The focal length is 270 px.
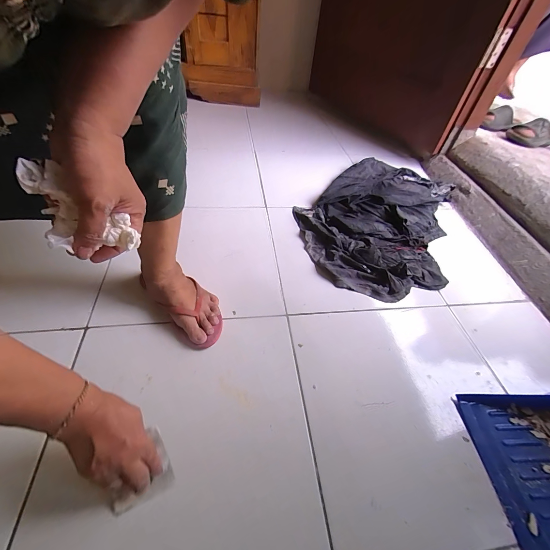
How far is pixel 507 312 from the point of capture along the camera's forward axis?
73.9 cm

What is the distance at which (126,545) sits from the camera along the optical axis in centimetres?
34.5

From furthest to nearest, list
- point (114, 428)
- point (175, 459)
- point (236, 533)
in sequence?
point (175, 459) > point (236, 533) > point (114, 428)

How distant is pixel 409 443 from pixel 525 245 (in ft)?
2.21

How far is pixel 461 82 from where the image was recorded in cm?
90.6

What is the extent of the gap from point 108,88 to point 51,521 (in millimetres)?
510

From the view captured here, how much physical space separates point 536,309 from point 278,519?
0.74 metres

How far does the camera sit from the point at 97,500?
368 mm

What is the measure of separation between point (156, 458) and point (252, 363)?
0.21 metres

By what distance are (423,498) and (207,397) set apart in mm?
358

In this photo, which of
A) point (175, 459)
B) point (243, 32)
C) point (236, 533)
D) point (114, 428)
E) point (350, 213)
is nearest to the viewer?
point (114, 428)

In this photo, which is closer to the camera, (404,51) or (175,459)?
(175,459)

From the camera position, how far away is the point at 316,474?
41.1 cm

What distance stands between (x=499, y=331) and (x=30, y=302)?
1.13 metres

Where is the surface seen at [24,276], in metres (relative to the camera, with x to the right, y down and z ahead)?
(-0.481, 0.003, 0.526)

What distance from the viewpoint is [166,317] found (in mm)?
525

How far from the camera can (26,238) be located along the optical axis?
54.3cm

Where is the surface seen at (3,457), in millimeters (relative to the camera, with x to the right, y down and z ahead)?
(-379, 255, 384)

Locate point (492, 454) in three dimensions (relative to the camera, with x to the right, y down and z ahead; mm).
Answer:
(355, 293, 448)

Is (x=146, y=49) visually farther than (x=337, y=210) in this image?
No

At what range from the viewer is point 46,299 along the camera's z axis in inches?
21.31

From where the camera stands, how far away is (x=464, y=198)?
905mm

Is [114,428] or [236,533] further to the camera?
[236,533]
